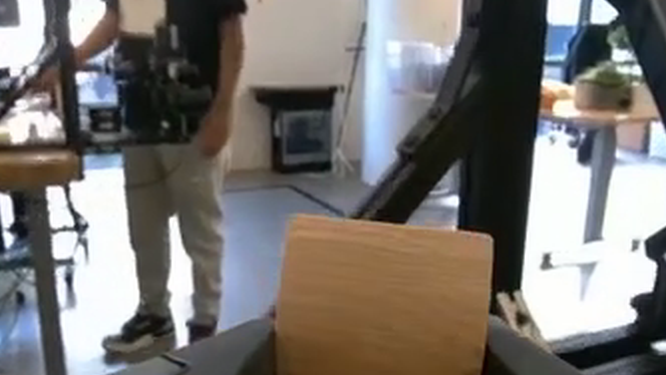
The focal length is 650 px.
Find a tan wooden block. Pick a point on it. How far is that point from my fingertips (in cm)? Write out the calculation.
Where the fingertips would meet: at (363, 352), depth ≈ 11.0 cm
Tan wooden block: at (381, 338), depth ≈ 9.6 cm
Ahead = object depth − fingertip depth = 9.6 − 11.0 = -1.4 cm
Right of the fingertips ≈ 0.1 cm
Down from the fingertips ≈ -0.5 cm
Distance = √(ahead² + right² + down²) = √((-1.4)² + 0.1² + (-0.5)²) = 1.5 cm
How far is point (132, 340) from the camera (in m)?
2.348
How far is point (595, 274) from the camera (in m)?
3.236
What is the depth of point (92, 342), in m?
2.335
